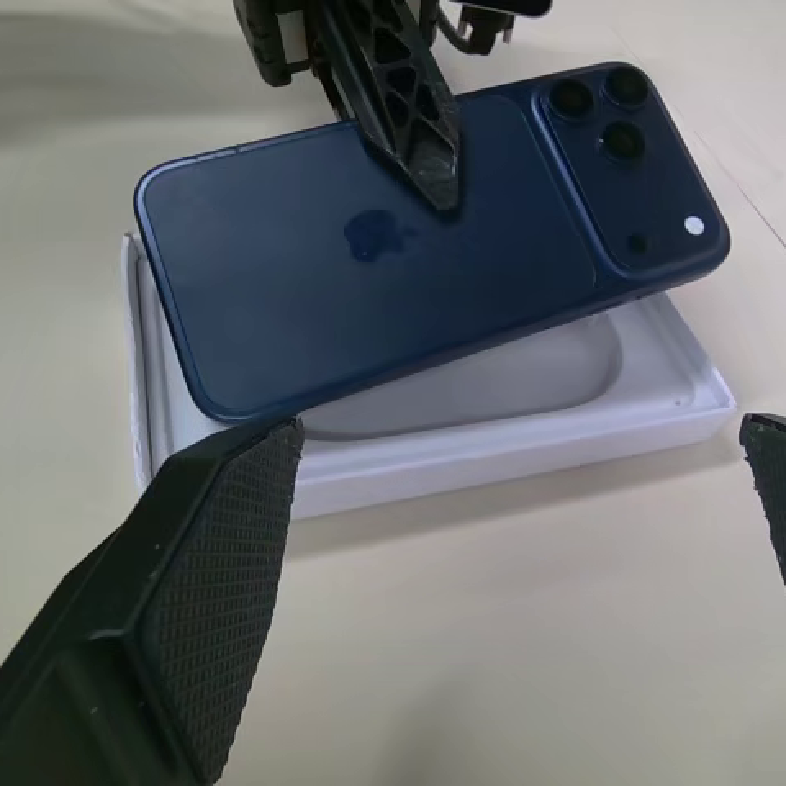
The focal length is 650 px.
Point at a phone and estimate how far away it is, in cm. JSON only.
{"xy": [313, 282], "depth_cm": 16.0}
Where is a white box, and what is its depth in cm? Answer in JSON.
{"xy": [618, 383], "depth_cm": 20.5}
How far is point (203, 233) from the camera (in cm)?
16.0
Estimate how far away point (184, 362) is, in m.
0.153
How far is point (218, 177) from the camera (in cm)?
16.3
